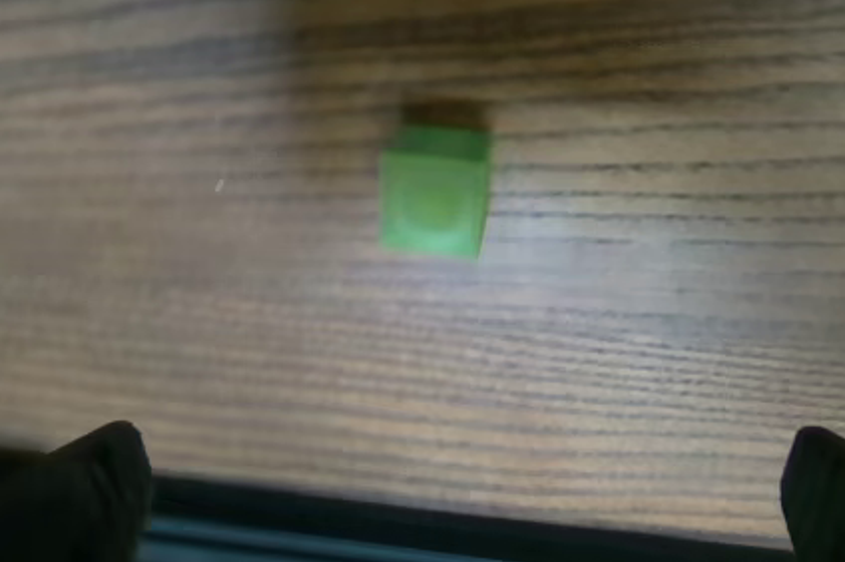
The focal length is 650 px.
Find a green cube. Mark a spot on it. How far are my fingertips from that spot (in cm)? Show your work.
Where the fingertips would meet: pixel (469, 458), depth: about 9.9 cm
Green cube: pixel (437, 154), depth: about 15.7 cm
Forward = object depth - fingertip depth = 15.7 - 9.9 = 5.8 cm
Right of the fingertips: about -0.8 cm
Down from the fingertips: about -5.5 cm
Distance = sqrt(forward^2 + right^2 + down^2) = sqrt(5.8^2 + (-0.8)^2 + (-5.5)^2) = 8.0 cm
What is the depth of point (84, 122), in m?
0.19
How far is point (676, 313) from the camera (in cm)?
19.6
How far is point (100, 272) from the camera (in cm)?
21.1
